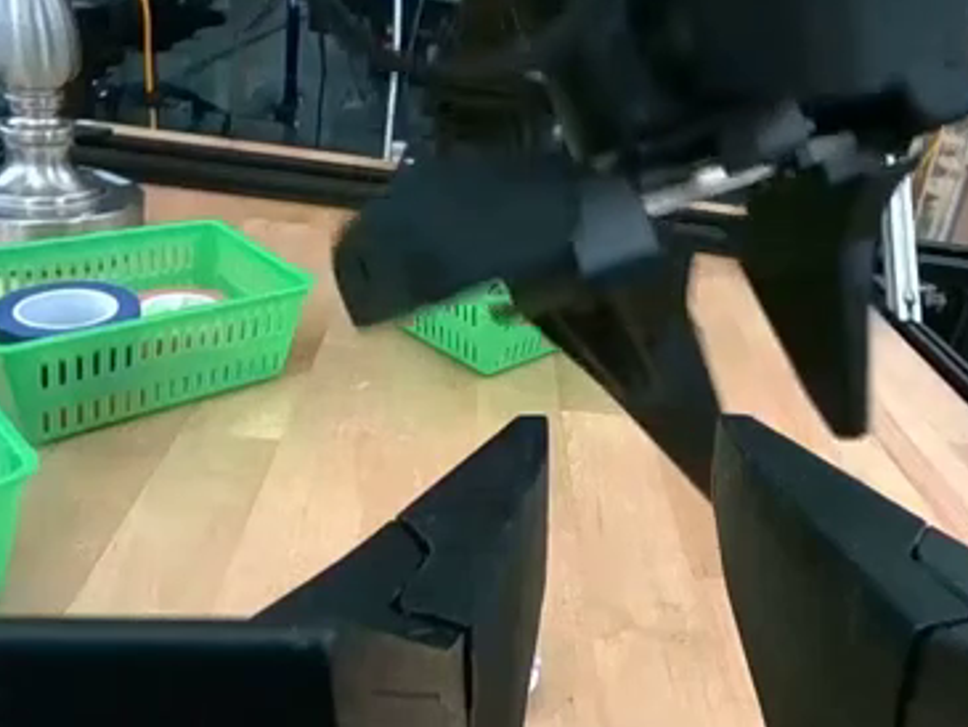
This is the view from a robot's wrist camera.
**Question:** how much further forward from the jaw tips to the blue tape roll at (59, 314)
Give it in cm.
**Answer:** roughly 28.2 centimetres

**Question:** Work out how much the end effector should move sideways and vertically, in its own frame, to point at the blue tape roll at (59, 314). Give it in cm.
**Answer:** left 24.4 centimetres, then down 8.8 centimetres

